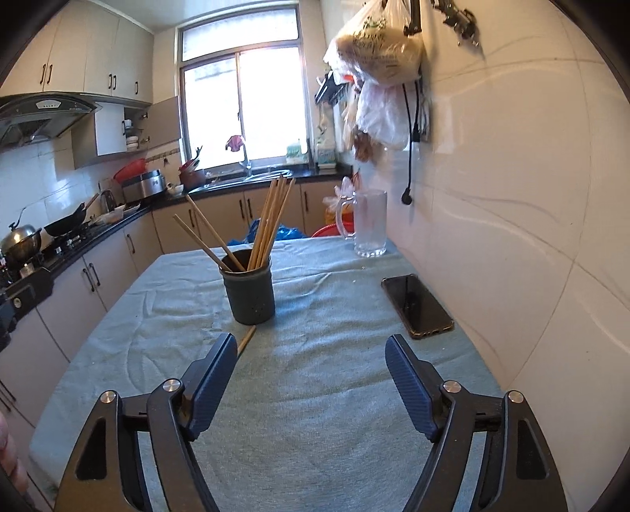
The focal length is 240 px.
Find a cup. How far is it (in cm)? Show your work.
Location: (250, 290)
Edge pixels: (226, 292), (272, 286)
Size in the image = sqrt((272 - 226)**2 + (292 - 286)**2) = 46 px
Actual size ~ 7.1 cm
Distance from the camera = focal length * actual size / size in the image = 240 * 7.1 / 46 = 37.0 cm
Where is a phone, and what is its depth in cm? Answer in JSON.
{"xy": [421, 313], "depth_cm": 35.9}
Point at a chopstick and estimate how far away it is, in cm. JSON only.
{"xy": [221, 267], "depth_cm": 34.8}
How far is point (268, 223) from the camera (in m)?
0.352
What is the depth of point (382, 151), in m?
0.881
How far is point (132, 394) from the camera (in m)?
0.241
